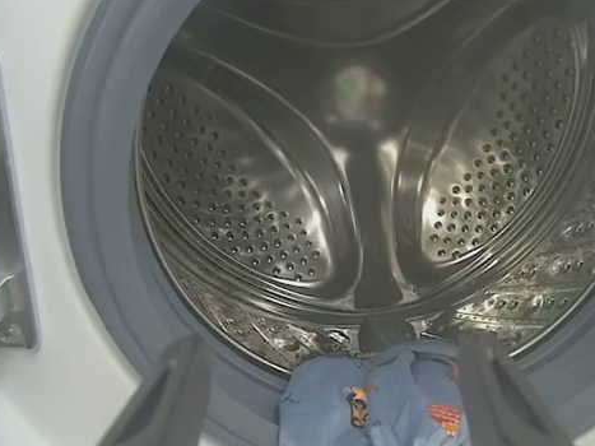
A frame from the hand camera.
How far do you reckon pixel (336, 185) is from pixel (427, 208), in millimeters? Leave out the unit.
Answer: 95
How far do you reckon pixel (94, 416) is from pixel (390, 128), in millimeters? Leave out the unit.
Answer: 377
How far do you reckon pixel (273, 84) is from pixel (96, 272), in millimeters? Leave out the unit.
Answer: 320
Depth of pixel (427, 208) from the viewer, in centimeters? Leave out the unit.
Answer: 62.5
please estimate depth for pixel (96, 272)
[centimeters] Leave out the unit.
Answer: 28.4
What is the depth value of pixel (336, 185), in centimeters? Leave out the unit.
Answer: 61.1
